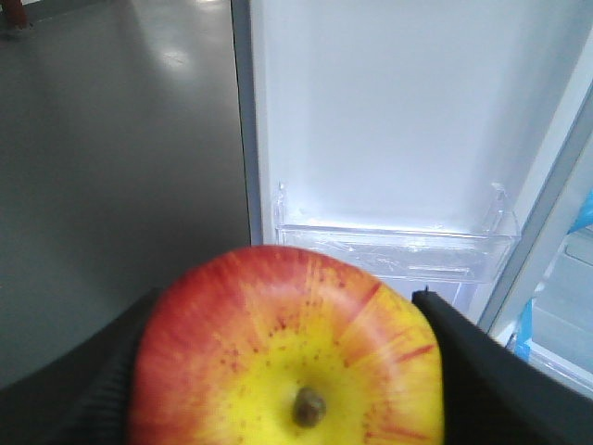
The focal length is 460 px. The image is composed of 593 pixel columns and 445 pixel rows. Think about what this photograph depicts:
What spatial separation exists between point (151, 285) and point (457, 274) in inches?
42.79

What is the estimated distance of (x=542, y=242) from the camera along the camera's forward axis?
0.634m

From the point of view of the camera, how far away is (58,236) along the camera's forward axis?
1591 mm

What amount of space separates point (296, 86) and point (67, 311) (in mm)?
1192

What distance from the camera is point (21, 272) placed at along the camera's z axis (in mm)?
1472

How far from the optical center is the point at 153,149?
198.2 cm

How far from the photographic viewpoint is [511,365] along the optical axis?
8.4 cm

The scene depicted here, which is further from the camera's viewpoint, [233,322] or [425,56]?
[425,56]

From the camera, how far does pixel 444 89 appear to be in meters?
0.481

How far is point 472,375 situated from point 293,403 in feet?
0.107

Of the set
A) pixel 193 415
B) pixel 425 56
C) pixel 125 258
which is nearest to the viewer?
pixel 193 415

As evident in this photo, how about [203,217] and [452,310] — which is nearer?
[452,310]

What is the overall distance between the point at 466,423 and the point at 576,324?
107.1 cm

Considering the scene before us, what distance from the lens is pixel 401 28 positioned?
0.439 m

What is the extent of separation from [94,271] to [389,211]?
1185mm

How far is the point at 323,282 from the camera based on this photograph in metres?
0.094

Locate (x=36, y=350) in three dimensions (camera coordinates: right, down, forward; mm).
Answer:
(-708, 394, 1266)

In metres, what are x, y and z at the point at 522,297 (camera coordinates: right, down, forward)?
(0.384, 0.152, 0.779)

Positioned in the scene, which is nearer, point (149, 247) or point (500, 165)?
point (500, 165)

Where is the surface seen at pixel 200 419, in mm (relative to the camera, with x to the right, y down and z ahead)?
(-16, 37, 80)

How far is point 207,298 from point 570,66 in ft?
1.529

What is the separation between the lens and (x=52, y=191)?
5.814 feet

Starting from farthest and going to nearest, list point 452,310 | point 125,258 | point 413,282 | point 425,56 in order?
point 125,258 > point 413,282 > point 425,56 > point 452,310
